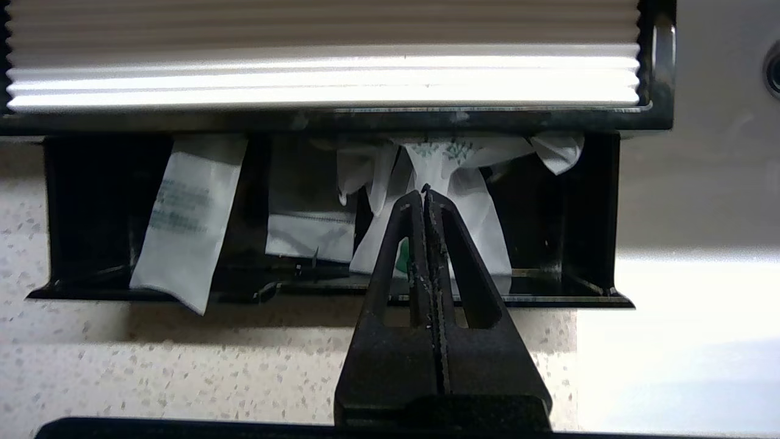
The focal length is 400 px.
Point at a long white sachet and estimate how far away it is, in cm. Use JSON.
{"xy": [182, 226], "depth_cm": 13.6}
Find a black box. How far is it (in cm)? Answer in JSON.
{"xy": [599, 243], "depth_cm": 14.7}
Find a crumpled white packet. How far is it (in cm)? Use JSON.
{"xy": [468, 182], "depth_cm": 15.8}
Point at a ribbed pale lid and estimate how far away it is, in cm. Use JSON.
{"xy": [323, 55], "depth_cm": 12.6}
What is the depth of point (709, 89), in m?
0.32
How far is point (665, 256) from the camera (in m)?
0.32
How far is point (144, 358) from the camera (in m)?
0.20
